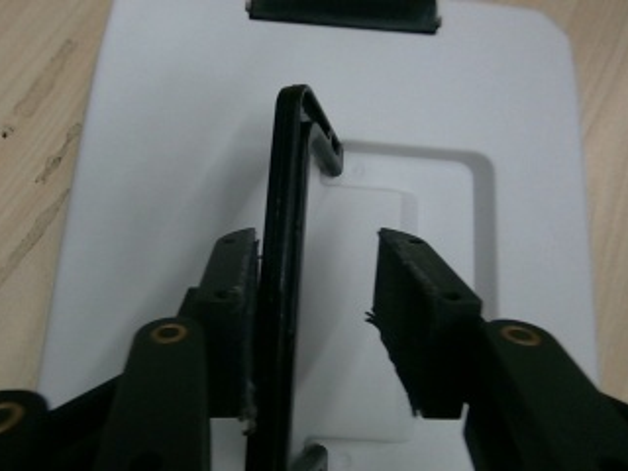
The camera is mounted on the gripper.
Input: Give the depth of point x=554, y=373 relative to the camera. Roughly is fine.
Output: 63 millimeters
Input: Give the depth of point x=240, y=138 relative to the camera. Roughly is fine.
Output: 147 millimeters
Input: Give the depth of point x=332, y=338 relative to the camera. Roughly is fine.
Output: 138 millimeters
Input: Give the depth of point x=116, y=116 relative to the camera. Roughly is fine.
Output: 144 millimeters
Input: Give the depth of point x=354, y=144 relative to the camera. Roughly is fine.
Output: 152 millimeters
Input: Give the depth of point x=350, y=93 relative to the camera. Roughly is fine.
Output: 154 millimeters
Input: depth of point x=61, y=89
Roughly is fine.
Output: 169 millimeters
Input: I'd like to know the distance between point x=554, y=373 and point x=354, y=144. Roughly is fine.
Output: 105 millimeters
